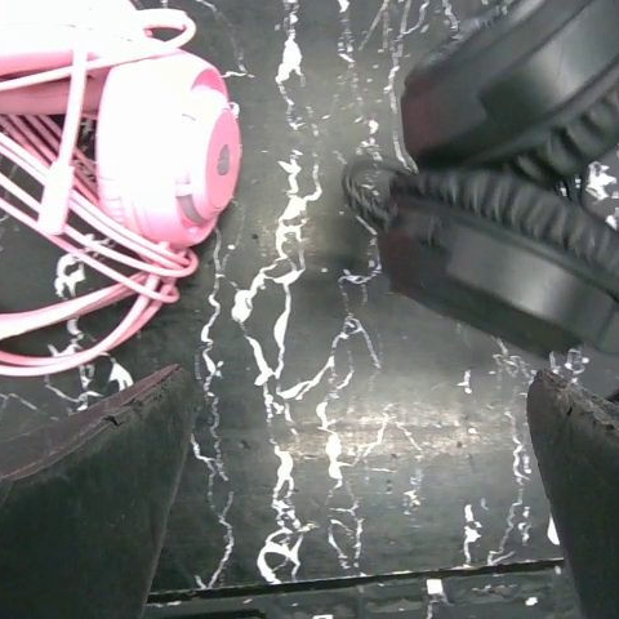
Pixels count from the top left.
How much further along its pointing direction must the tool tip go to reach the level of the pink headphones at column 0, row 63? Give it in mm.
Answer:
162
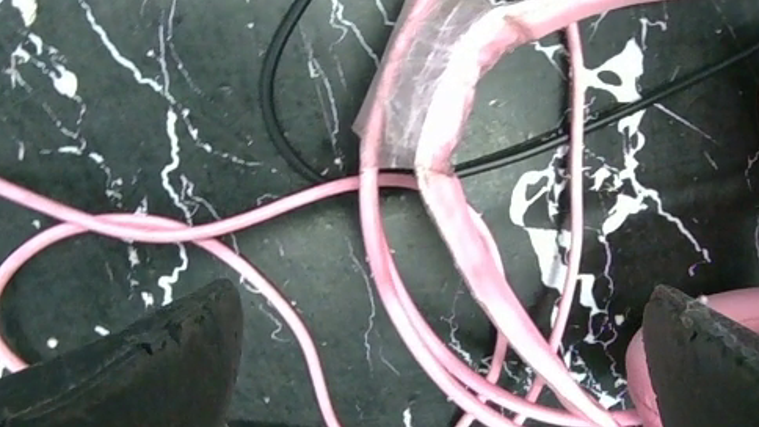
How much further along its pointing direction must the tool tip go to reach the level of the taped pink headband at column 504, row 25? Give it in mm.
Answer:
64
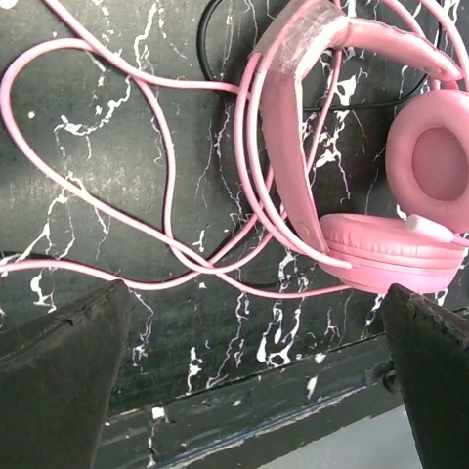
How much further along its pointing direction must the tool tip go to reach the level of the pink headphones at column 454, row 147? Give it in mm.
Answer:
157
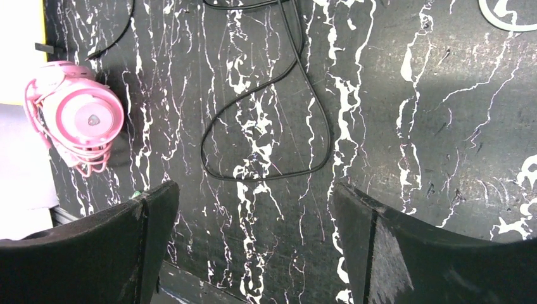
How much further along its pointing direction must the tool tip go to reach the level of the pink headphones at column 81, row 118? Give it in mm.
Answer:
215
